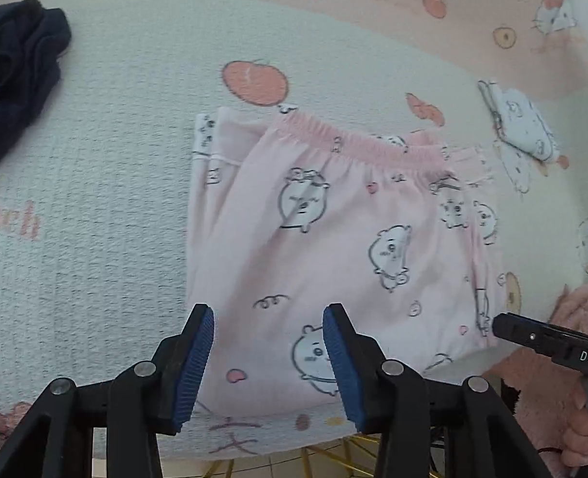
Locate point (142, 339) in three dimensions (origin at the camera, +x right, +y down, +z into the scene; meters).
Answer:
(-0.077, 0.053, 0.135)

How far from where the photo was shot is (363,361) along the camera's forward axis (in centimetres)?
7.9

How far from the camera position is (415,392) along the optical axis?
0.064 metres

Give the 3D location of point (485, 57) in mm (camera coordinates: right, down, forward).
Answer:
(401, -365, 437)

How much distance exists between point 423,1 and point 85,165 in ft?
1.953

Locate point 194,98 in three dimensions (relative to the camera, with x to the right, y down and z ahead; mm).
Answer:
(-68, -99, 187)

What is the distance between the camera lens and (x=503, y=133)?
328 millimetres

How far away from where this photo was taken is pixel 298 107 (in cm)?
21.6

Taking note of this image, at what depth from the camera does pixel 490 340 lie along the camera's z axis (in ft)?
0.706

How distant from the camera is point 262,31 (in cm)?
23.3

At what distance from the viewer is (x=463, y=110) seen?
314 mm

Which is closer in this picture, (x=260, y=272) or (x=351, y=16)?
(x=260, y=272)

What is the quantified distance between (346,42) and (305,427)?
347mm

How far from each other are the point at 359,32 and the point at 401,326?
12.59 inches

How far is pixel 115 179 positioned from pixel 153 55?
0.376 ft

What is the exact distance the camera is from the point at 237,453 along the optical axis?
0.135 metres

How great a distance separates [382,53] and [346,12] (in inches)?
3.23

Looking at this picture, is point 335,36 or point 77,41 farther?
point 335,36

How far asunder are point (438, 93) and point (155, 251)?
34.7cm

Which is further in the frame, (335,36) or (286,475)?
(286,475)

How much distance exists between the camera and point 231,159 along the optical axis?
172mm

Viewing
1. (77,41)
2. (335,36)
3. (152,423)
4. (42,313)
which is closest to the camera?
(152,423)

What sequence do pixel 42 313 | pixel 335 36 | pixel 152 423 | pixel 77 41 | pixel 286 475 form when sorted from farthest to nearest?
pixel 286 475 > pixel 335 36 > pixel 77 41 > pixel 42 313 > pixel 152 423
